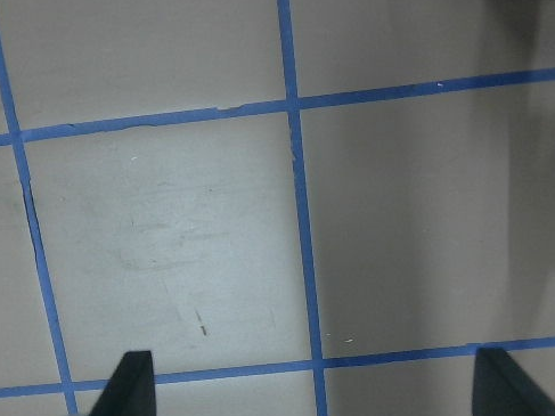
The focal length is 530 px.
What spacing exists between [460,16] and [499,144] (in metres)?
0.109

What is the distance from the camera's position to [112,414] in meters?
0.110

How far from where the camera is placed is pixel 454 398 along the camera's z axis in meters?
0.493

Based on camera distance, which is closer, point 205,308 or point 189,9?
point 189,9

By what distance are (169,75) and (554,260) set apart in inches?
14.53

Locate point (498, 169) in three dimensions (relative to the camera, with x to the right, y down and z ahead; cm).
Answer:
(18.8, -3.3, 45.6)

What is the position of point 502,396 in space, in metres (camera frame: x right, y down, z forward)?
(0.053, 0.044, 0.123)

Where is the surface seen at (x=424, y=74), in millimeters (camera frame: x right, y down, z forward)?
(121, -109, 443)

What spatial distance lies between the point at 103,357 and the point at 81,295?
6.2 centimetres

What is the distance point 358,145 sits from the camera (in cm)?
45.4

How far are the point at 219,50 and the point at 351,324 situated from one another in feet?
0.867

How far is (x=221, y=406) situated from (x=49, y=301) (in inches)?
7.34

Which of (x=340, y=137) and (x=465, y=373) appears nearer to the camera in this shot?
(x=340, y=137)

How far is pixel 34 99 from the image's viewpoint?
451 millimetres

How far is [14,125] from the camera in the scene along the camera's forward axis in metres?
0.455

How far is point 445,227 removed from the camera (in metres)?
0.465

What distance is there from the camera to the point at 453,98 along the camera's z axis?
44.6 centimetres

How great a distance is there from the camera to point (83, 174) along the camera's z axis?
0.461 meters

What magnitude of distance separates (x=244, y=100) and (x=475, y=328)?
11.40 inches

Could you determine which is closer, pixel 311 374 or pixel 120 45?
pixel 120 45

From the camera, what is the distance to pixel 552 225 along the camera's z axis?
1.520 feet
